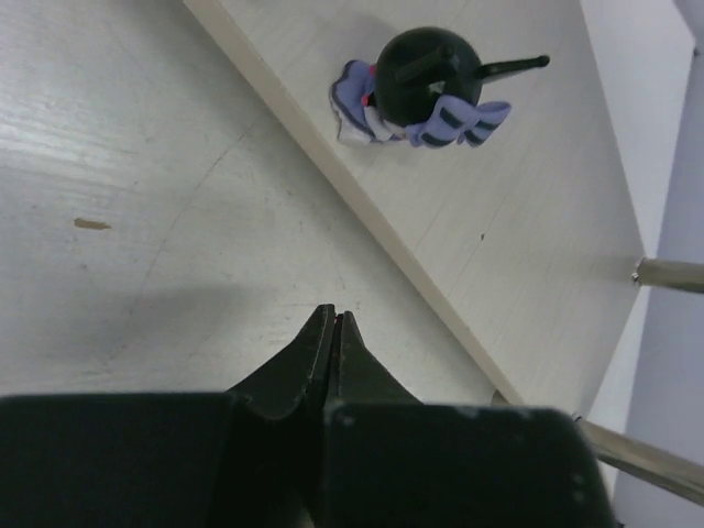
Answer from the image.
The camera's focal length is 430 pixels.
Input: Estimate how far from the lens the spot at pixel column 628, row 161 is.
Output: 0.504 meters from the camera.
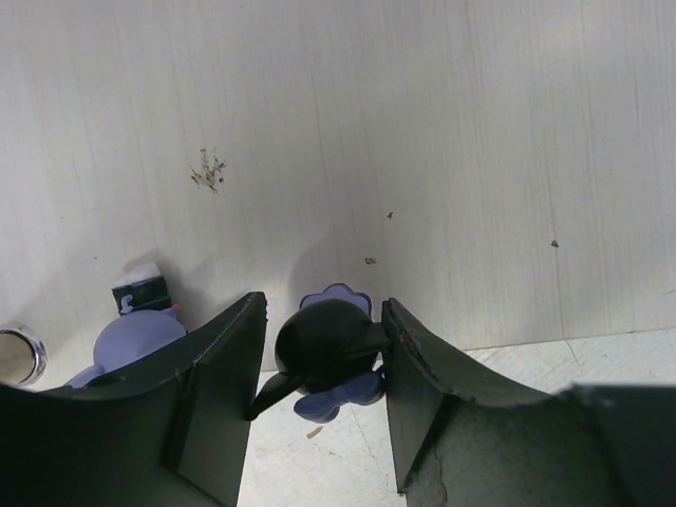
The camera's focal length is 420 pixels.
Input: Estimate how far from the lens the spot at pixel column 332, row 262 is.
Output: 0.174 meters from the camera.
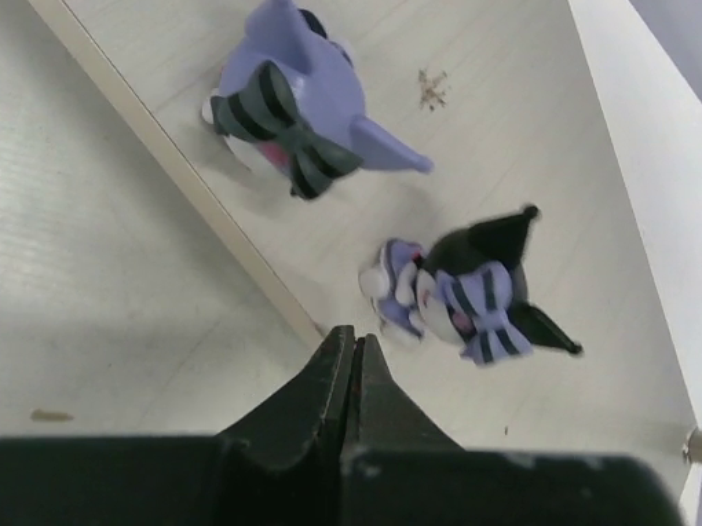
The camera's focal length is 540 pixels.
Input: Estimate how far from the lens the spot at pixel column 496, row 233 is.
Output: 0.150 meters from the camera.
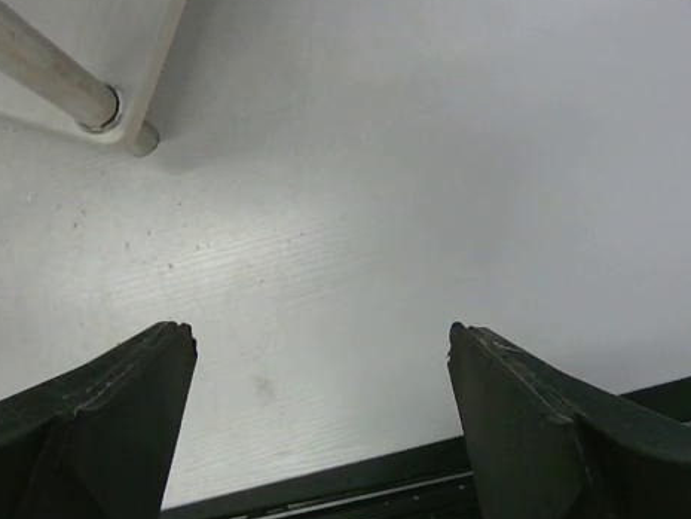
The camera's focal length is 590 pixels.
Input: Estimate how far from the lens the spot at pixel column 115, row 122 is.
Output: 0.314 meters from the camera.
